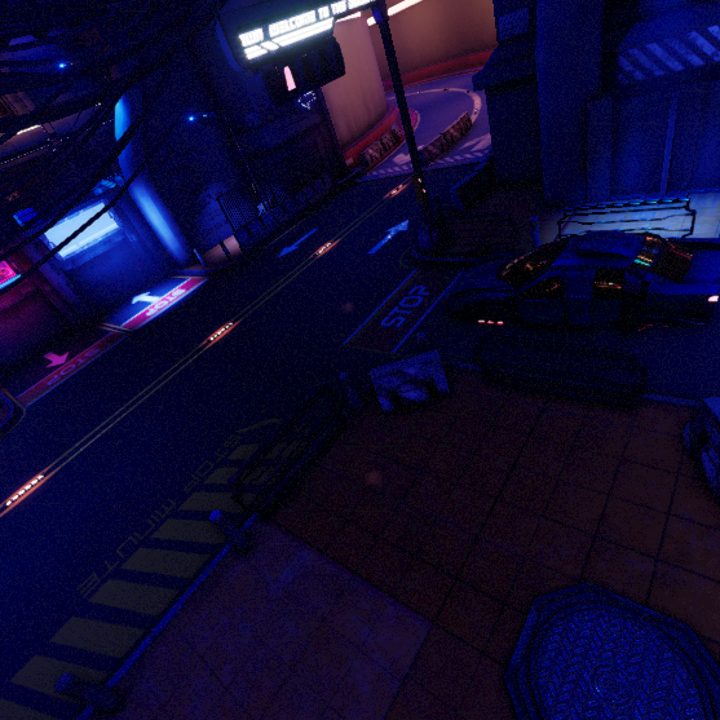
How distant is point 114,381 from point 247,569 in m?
11.3

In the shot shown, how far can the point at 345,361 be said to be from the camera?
11.2m

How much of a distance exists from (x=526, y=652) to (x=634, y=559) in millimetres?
1849

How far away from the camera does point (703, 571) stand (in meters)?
4.85

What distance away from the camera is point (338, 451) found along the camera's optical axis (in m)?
8.41

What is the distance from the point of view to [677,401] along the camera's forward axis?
676 cm

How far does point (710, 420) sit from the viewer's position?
219 inches

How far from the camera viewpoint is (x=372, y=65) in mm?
33008

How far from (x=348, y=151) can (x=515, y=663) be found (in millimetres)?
29314

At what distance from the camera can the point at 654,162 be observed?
38.6ft

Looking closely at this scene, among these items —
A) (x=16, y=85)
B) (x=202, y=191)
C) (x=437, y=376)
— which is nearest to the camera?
(x=16, y=85)

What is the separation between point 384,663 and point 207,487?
556 centimetres

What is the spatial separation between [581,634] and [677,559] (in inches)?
62.9

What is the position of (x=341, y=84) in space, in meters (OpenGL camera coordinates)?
(-1.19, 18.00, -28.10)

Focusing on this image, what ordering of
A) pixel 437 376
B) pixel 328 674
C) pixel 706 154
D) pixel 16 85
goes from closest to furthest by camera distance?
pixel 16 85, pixel 328 674, pixel 437 376, pixel 706 154

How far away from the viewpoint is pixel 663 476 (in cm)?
589

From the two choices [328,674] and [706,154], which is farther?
[706,154]

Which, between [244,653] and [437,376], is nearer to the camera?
[244,653]

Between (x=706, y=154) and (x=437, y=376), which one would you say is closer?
(x=437, y=376)

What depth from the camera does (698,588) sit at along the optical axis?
473 cm

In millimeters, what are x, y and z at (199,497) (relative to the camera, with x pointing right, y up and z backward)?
(-3541, -3039, -8985)

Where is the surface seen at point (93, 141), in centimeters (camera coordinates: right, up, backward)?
(-1663, 1357, -2652)

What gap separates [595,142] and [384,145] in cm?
1987
